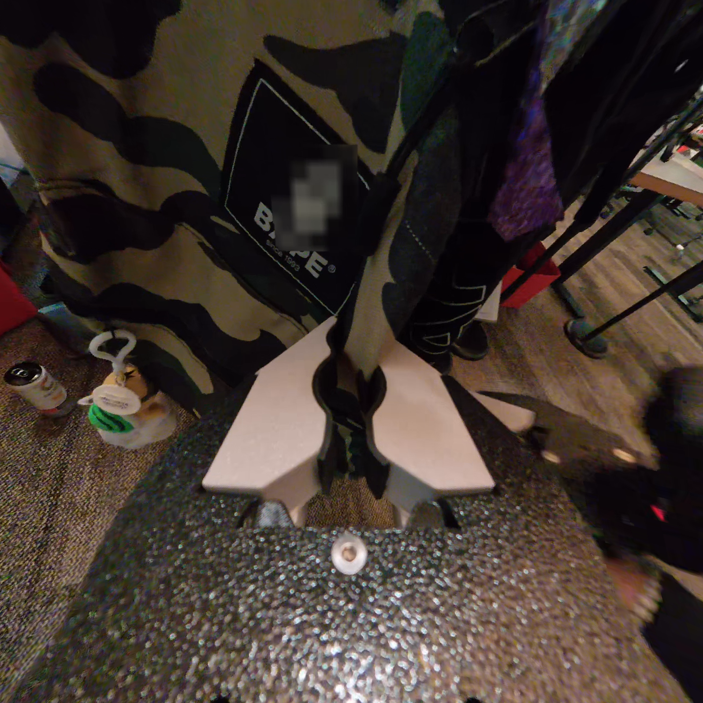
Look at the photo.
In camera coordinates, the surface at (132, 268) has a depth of 190mm.
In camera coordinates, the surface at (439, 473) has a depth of 67mm.
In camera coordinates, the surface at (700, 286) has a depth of 2458mm.
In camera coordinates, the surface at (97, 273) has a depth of 183mm.
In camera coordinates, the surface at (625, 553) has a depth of 157mm.
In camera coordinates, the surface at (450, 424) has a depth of 80mm.
